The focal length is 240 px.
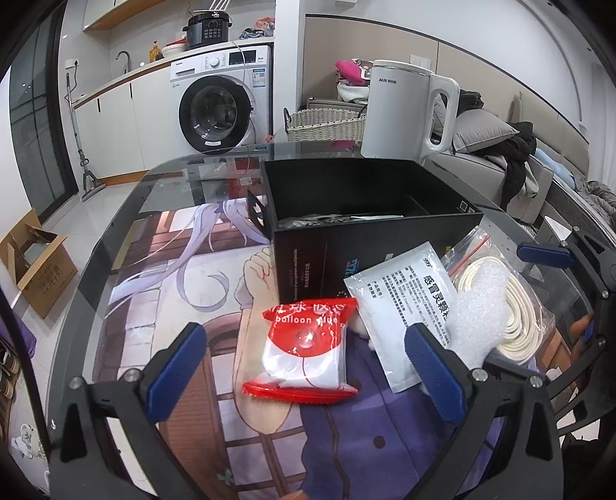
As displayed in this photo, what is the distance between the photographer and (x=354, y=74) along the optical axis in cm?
112.9

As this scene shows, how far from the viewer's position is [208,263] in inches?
8.26

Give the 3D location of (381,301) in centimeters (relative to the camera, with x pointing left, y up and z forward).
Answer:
(-5.0, -3.0, 14.8)

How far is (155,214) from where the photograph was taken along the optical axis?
0.278m

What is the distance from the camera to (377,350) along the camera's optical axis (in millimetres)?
135

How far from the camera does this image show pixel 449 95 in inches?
11.91

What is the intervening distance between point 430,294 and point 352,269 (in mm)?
59

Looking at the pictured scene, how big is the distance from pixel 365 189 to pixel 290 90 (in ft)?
3.830

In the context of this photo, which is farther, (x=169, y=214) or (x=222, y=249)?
(x=169, y=214)

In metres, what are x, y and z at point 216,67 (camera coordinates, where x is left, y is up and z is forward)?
(0.484, 1.016, 0.907)

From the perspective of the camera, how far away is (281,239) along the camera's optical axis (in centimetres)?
12.9

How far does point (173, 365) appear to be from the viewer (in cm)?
7.3

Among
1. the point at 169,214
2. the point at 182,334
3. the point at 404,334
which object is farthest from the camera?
the point at 169,214

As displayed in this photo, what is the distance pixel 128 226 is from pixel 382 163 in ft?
1.113

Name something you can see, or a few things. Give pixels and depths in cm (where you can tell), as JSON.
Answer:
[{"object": "cardboard box", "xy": [35, 265]}, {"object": "white kettle", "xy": [408, 112], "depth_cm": 35.7}, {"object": "white sachet", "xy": [408, 304], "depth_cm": 14.4}, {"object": "glass table", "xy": [127, 231]}, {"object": "black open box", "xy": [366, 219]}, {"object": "washing machine", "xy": [220, 104], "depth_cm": 111.8}]

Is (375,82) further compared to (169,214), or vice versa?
(375,82)

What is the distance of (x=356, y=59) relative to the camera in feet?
3.997

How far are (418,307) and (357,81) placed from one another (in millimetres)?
1527
